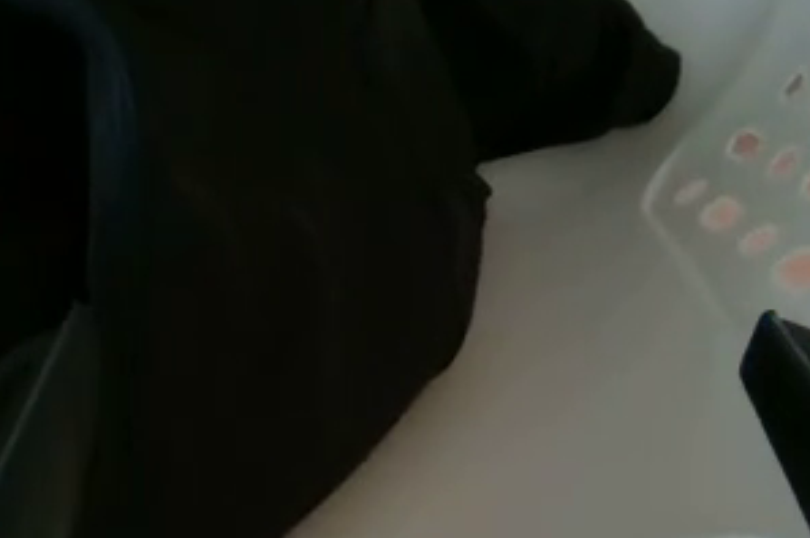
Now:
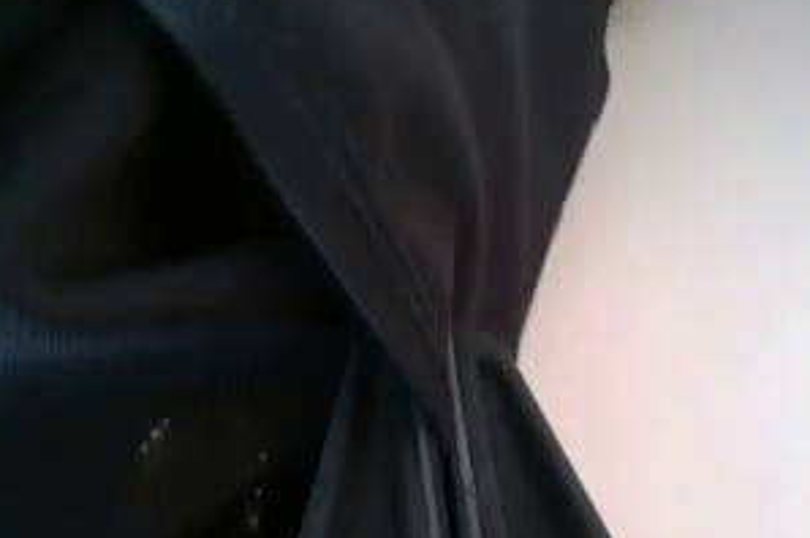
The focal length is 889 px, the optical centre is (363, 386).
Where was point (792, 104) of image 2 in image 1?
[592, 280]
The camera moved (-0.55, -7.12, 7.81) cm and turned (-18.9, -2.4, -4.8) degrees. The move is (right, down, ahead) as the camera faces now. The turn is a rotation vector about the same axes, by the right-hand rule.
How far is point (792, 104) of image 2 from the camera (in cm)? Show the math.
Same point in image 1: (592, 280)
Lens distortion: small
Corrected for the turn = (592, 280) rotated by (18.9, 2.4, 4.8) degrees = (679, -20)
Disparity in y = -20 − 104 = -124 px
Pixels from centre = -20 − 386 = -406 px
Depth = (focal length × move down − pixels from centre × move ahead) / disparity = (889 × (-7.12) − (-406) × 7.81) / (-124) = (-6329.68 − (-3170.86)) / (-124) = -3158.82 / (-124) = 25.5 cm
